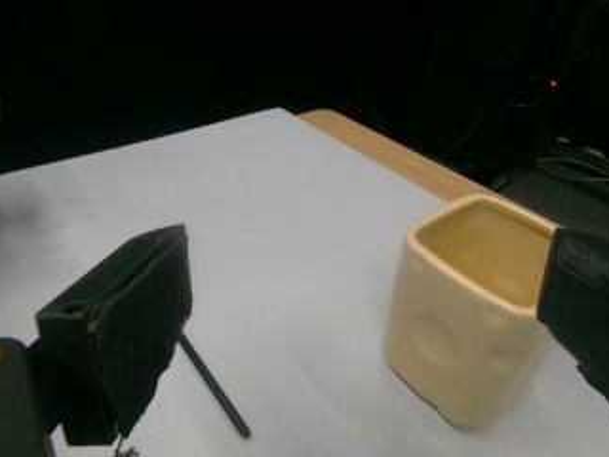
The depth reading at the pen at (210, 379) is 27.4 centimetres.
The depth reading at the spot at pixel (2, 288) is 34.1 centimetres.
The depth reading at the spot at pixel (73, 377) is 6.5 centimetres.
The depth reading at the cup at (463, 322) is 20.3 centimetres.
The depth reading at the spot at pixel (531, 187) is 171.0 centimetres.
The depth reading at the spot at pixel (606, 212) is 157.0 centimetres.
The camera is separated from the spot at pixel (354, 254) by 38.0 centimetres.
